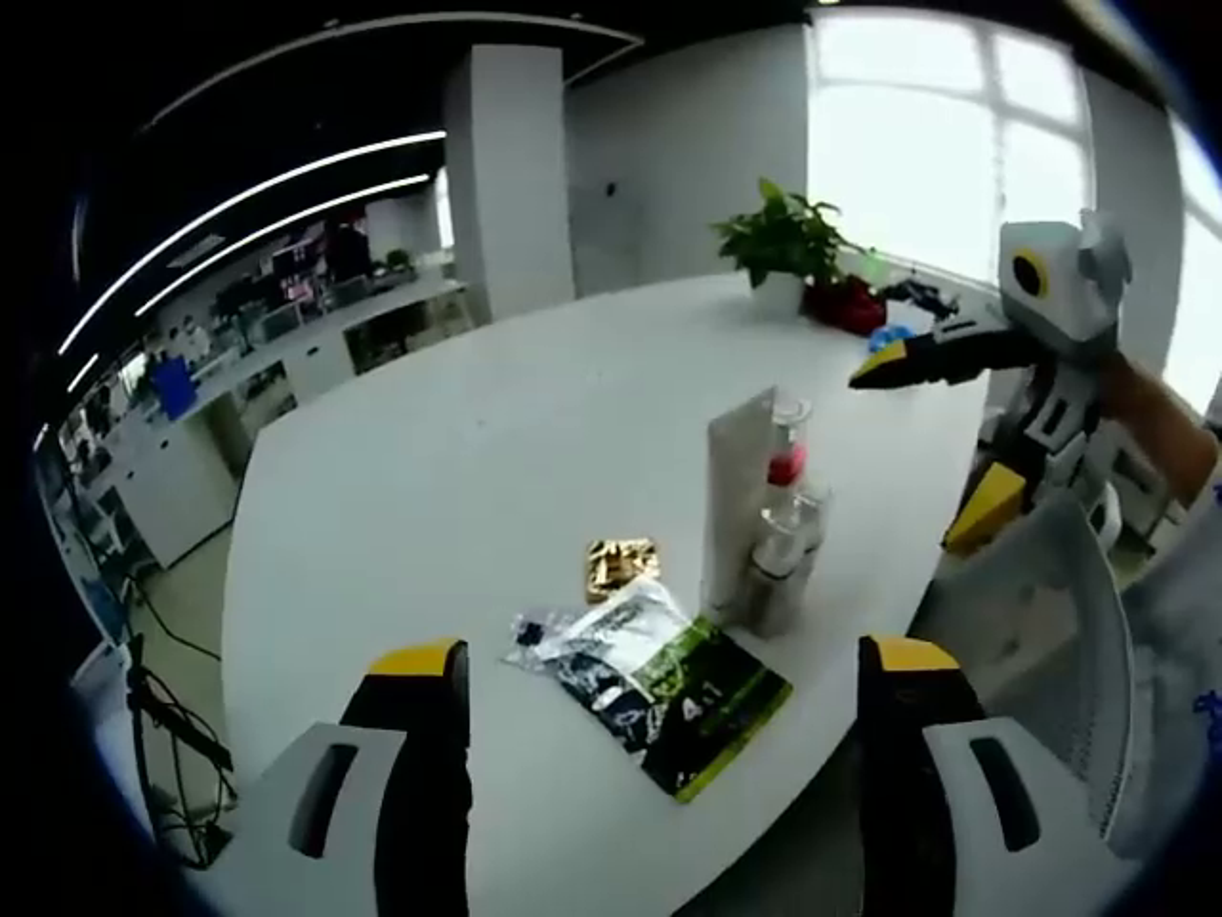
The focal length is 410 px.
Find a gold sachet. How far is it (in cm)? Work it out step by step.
Position in the image: (619, 564)
Opposite edges: (585, 572), (659, 572)
Size in pixels = 659 − 585 = 74 px
Physical size ≈ 6.6 cm
Depth = focal length × physical size ÷ size in pixels = 410 × 6.6 ÷ 74 = 36.6 cm
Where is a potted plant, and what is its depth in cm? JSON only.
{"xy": [783, 234], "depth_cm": 88.3}
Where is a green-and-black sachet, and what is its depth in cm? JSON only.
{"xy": [697, 698], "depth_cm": 24.8}
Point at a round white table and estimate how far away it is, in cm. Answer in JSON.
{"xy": [478, 440], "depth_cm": 54.0}
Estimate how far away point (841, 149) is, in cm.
152.5
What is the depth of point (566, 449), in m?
0.51
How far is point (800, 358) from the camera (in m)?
0.76
